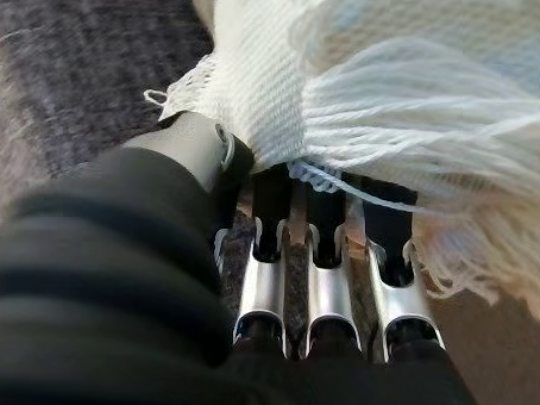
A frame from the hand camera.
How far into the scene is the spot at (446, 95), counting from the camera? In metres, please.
0.084 metres

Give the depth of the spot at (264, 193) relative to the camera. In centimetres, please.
10.2 centimetres

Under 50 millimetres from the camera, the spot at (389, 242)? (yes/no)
no

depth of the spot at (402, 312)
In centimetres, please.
8.3 centimetres

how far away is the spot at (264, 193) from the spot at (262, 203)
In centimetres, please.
0.3 centimetres

